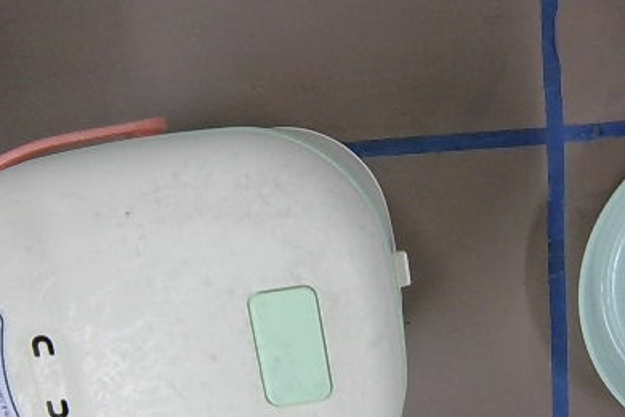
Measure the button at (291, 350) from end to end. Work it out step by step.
Real span ≈ 4.5 cm
Edges: (280, 289), (301, 404)
Span in the image = √((301 - 280)² + (404 - 289)²) = 117 px
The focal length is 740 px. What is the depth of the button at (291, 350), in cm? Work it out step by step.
Depth = focal length · real span / span in the image = 740 · 4.5 / 117 = 28.5 cm
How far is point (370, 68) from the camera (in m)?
0.437
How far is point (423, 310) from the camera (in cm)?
46.5
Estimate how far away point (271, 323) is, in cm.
27.6
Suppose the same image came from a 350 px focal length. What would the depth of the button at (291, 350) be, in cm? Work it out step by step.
Depth = focal length · real span / span in the image = 350 · 4.5 / 117 = 13.5 cm
